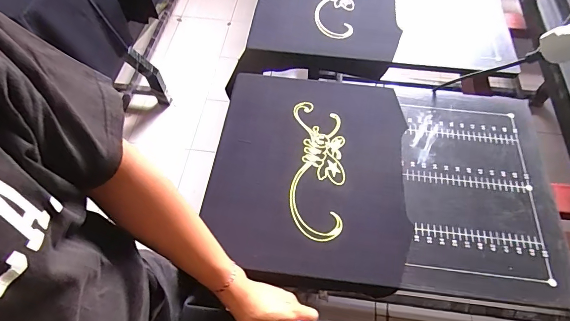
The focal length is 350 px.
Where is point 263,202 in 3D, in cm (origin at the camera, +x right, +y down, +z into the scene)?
(-3.8, 7.6, 63.1)

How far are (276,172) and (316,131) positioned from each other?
0.373 feet

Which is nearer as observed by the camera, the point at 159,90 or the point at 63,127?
the point at 63,127

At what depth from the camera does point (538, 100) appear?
1.807m

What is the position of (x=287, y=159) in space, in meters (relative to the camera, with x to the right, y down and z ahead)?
(0.005, -0.002, 0.658)

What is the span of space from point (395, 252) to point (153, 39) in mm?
2032

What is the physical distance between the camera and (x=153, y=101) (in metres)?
1.918

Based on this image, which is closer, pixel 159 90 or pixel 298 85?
pixel 298 85

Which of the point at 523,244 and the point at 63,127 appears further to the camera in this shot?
the point at 523,244

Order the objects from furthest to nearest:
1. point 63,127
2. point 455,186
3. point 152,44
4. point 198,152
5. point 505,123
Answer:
point 152,44 > point 198,152 > point 505,123 > point 455,186 > point 63,127

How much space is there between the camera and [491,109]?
0.699m

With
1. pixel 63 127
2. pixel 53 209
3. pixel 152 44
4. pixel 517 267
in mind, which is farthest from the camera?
pixel 152 44

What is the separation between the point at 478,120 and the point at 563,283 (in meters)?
0.312

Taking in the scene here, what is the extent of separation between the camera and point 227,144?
2.325 ft

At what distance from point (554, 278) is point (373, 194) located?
299 millimetres

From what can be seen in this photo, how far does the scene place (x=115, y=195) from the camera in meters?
0.409

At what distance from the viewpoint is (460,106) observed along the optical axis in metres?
0.701

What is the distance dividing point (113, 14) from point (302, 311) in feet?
3.854

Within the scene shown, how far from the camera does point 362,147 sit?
656 millimetres

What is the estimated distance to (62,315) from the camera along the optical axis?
0.278 metres

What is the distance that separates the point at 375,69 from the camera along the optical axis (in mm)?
785

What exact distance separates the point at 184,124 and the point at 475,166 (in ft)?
5.408

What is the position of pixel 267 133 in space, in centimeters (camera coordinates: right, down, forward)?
(-3.5, -5.4, 69.6)
